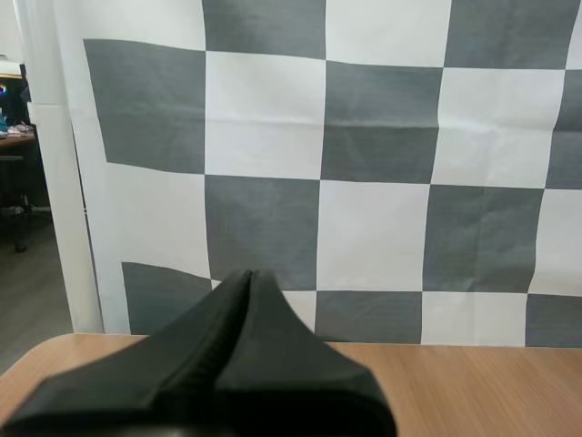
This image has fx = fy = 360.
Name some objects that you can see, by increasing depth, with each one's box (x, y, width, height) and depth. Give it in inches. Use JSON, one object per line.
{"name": "wooden desk", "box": [0, 334, 582, 103], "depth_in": 16.9}
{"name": "white pole", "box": [15, 0, 88, 332], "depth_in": 17.0}
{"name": "checkered curtain", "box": [55, 0, 527, 347], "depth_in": 19.3}
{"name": "wooden desk", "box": [0, 134, 35, 15], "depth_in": 92.5}
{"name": "black office chair", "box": [0, 155, 32, 98], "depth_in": 100.9}

